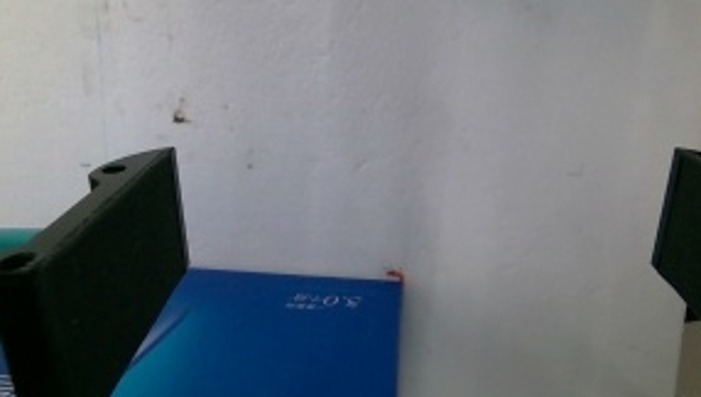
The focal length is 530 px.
**Question:** Point [560, 23] or point [20, 86], farther from camera?
**Answer:** Point [20, 86].

**Question:** Point [297, 211] is how far from the camera? I need it in centimetres.
**Answer:** 27.4 cm.

**Question:** How far into the scene is point [60, 47], counting from the camera? I need it in centimetres.
**Answer:** 26.8 cm.

**Question:** Judge whether point [596, 260] lies more than 20 cm away from the camera. True or false?
**Answer:** True.

